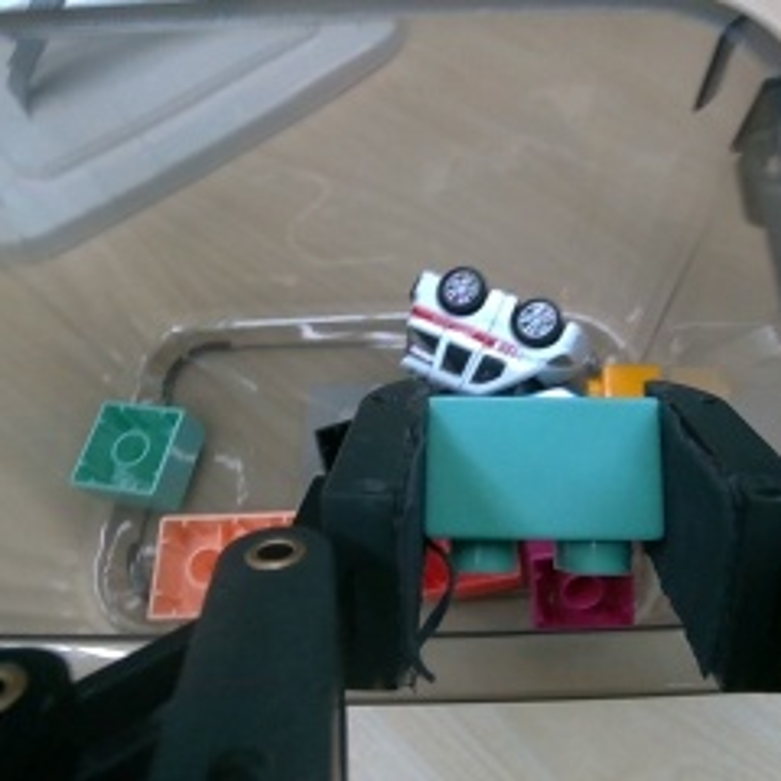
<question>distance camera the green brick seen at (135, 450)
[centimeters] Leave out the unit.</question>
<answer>24.4</answer>
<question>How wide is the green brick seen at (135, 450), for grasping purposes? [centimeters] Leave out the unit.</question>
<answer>3.6</answer>
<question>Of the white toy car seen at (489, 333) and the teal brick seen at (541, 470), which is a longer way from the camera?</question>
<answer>white toy car</answer>
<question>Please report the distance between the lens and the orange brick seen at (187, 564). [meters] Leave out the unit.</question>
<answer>0.224</answer>
